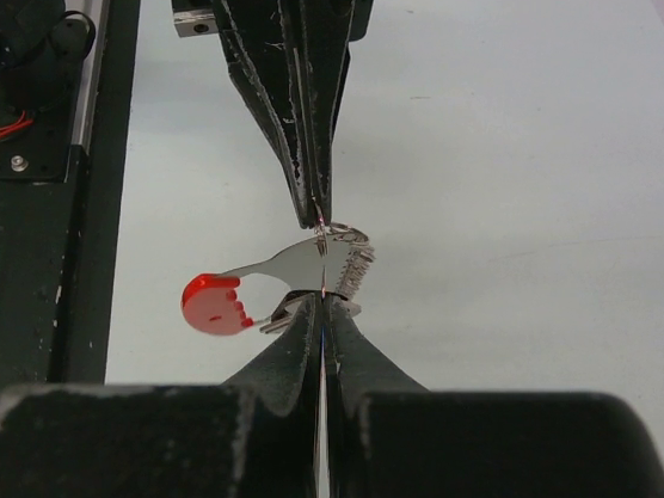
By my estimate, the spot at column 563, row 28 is 24 inches from the camera.
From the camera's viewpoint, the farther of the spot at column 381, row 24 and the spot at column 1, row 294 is the spot at column 381, row 24.
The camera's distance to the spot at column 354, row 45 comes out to 22 inches.
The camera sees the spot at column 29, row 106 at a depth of 17 inches.
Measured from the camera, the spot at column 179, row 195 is 17 inches away.
